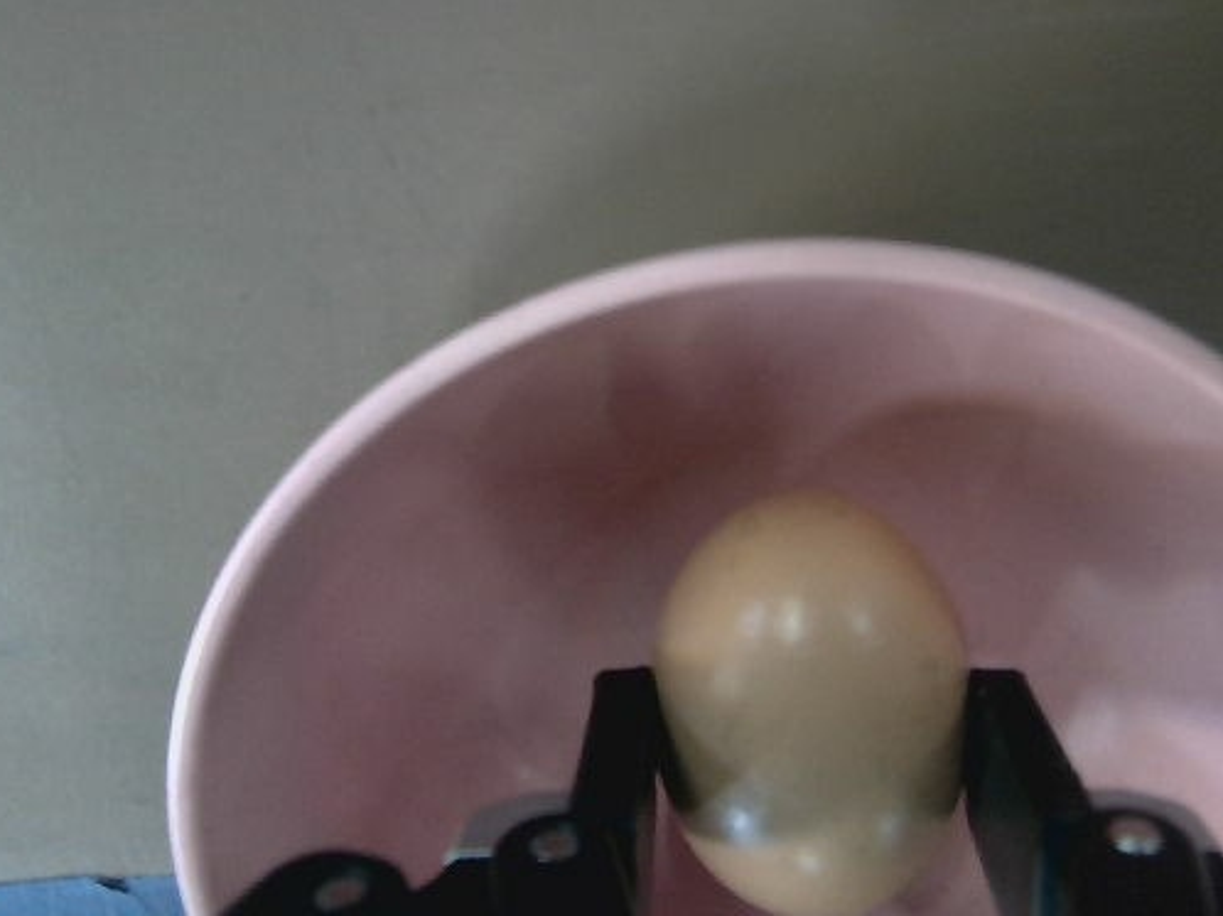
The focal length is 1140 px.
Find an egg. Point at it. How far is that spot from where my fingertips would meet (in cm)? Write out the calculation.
Where the fingertips would meet: pixel (809, 738), depth ≈ 16.0 cm
Egg: pixel (806, 681), depth ≈ 13.6 cm
Ahead = object depth - fingertip depth = 13.6 - 16.0 = -2.4 cm
Right of the fingertips ≈ -0.2 cm
Down from the fingertips ≈ -1.6 cm
Total distance = sqrt(ahead^2 + right^2 + down^2) = sqrt((-2.4)^2 + (-0.2)^2 + (-1.6)^2) = 2.9 cm
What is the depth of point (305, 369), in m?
0.16
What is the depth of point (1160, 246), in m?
0.16
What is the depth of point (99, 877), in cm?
19.1
